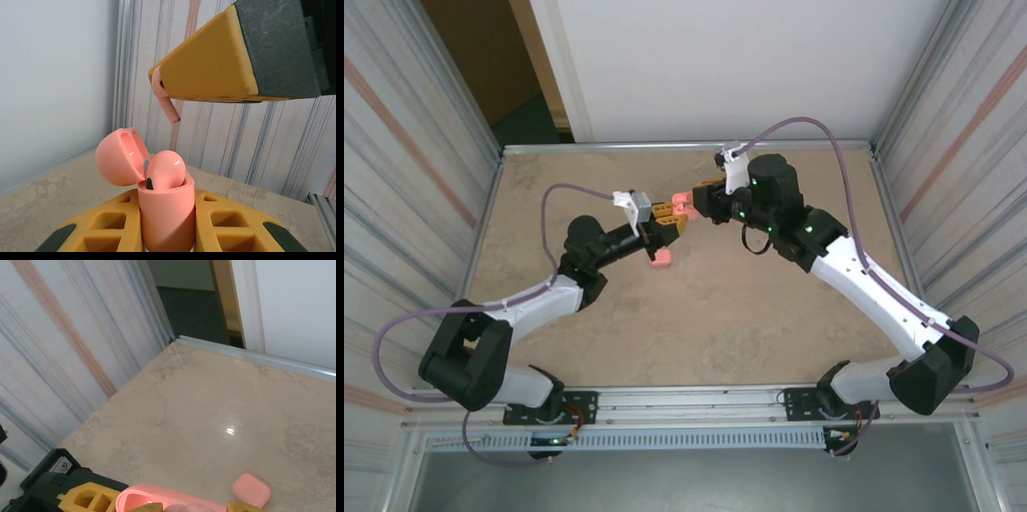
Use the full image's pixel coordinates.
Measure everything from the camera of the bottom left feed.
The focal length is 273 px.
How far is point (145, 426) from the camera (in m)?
0.622
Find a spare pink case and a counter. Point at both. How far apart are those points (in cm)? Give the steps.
Spare pink case: at (252, 489), depth ≈ 42.9 cm
Counter: at (305, 433), depth ≈ 48.9 cm
Gap across the image ≈ 13.9 cm
Depth gap = 48.9 − 42.9 = 6.0 cm
Total distance = √(gap across the image² + depth gap²) = √(13.9² + 6.0²) = 15.1 cm
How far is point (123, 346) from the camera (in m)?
0.784
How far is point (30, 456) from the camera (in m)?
0.693
